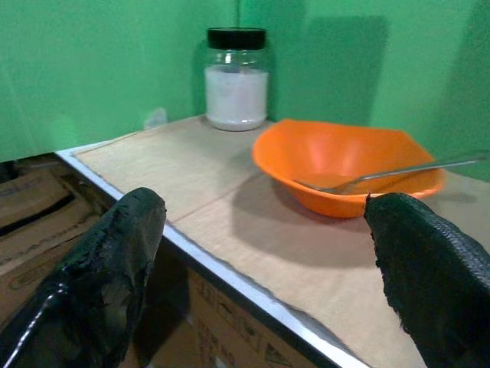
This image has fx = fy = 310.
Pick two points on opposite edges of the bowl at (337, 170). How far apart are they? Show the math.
Real span ≈ 16.0 cm
Edges: (255, 162), (441, 182)
Apparent span = √((441 − 255)² + (182 − 162)²) = 187 px
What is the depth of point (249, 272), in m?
0.23
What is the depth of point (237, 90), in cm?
48.5
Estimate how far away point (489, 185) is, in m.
0.34
